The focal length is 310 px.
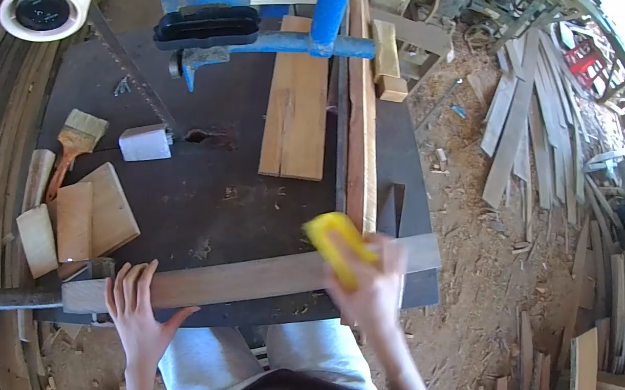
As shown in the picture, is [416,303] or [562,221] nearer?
[416,303]

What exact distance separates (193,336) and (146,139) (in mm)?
342

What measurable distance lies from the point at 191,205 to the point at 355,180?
10.66 inches

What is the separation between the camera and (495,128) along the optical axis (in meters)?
1.61

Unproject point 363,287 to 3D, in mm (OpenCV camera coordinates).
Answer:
(63, 111, 367)

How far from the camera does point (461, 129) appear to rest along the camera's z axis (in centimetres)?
164.5

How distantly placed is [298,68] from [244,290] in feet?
1.41

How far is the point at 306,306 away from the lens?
1.553ft

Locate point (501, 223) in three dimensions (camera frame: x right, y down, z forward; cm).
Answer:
(103.5, 13.0, 148.8)

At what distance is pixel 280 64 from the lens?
58.3cm

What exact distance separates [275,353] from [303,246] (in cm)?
20.0

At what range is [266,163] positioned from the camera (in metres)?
0.52

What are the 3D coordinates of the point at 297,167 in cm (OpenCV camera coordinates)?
(-2.5, -4.7, 52.6)

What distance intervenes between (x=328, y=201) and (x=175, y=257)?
0.27 metres

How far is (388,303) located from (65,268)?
0.51 m

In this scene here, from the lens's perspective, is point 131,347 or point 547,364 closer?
point 131,347

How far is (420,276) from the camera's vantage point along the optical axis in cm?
52.8

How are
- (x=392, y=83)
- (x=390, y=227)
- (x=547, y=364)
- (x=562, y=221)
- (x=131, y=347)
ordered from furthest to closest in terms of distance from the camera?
(x=562, y=221) > (x=547, y=364) > (x=392, y=83) > (x=390, y=227) > (x=131, y=347)

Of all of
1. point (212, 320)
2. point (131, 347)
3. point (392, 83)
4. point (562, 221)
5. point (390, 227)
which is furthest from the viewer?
point (562, 221)

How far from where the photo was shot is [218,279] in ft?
1.33

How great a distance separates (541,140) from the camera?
1690mm

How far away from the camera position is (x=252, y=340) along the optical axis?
662 mm
